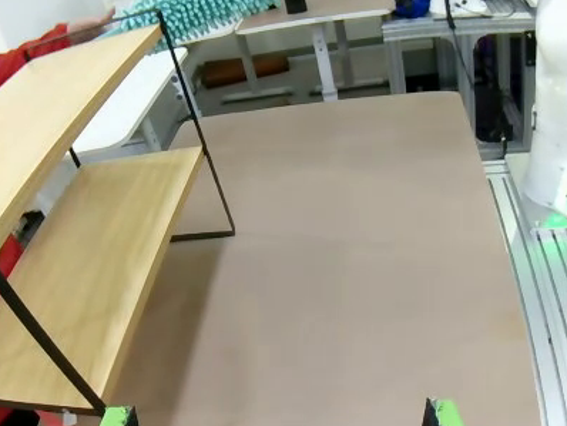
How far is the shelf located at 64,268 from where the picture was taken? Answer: 548 mm
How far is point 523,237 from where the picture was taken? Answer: 859 mm
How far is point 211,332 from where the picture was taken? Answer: 645 mm
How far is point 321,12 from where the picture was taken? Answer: 1916 mm
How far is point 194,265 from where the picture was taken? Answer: 755 mm
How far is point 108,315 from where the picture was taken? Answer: 474 mm
